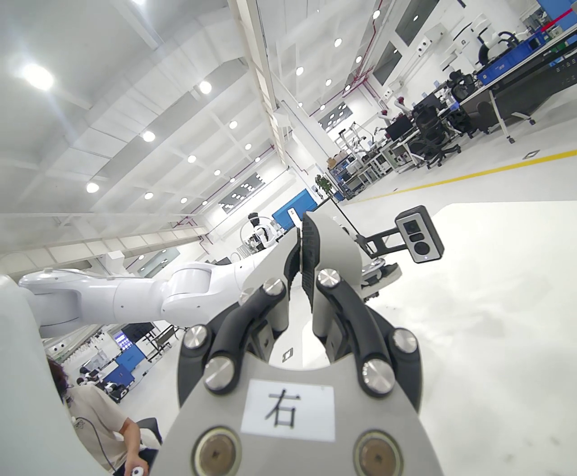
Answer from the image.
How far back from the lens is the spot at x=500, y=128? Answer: about 10 ft
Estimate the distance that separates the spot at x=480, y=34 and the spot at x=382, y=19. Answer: about 9 ft
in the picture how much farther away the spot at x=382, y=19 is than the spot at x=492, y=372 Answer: about 14 ft
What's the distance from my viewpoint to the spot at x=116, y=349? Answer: about 14 ft
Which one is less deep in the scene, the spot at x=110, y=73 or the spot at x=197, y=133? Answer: the spot at x=110, y=73
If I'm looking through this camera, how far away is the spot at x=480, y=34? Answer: about 9 ft
